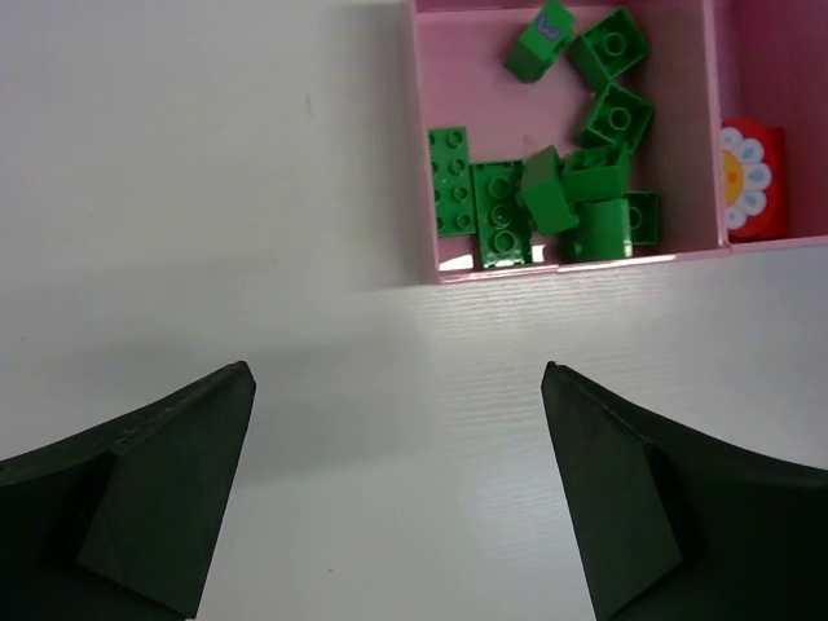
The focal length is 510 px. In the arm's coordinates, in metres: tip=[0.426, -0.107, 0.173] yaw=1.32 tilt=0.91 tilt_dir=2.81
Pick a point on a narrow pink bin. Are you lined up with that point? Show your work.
Narrow pink bin: pixel (729, 58)
Spot straight below the gripper: (379, 351)
Offset right in the picture: about 0.226 m
Offset up in the picture: about 0.185 m
Picture right, in the arm's axes = (cos(yaw), sin(yaw)) = (cos(1.32), sin(1.32)) = (0.248, 0.969)
Picture up, in the arm's axes = (-sin(yaw), cos(yaw)) = (-0.969, 0.248)
Move = offset right * picture right + offset up * picture up = 0.226 * (0.248, 0.969) + 0.185 * (-0.969, 0.248) = (-0.123, 0.265) m
Target = tip + move = (0.426, -0.107) + (-0.123, 0.265) = (0.303, 0.158) m
Length of the move = sqrt((-0.123)^2 + 0.265^2) = 0.292 m
Lined up (within 0.02 m)? 0.292 >= 0.02, so no
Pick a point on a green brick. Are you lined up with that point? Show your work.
Green brick: pixel (613, 45)
Spot straight below the gripper: (379, 351)
Offset right in the picture: about 0.139 m
Offset up in the picture: about 0.180 m
Picture right, in the arm's axes = (cos(yaw), sin(yaw)) = (cos(1.32), sin(1.32)) = (0.248, 0.969)
Picture up, in the arm's axes = (-sin(yaw), cos(yaw)) = (-0.969, 0.248)
Move = offset right * picture right + offset up * picture up = 0.139 * (0.248, 0.969) + 0.180 * (-0.969, 0.248) = (-0.140, 0.179) m
Target = tip + move = (0.426, -0.107) + (-0.140, 0.179) = (0.286, 0.072) m
Length of the move = sqrt((-0.140)^2 + 0.179^2) = 0.227 m
Lined up (within 0.02 m)? 0.227 >= 0.02, so no
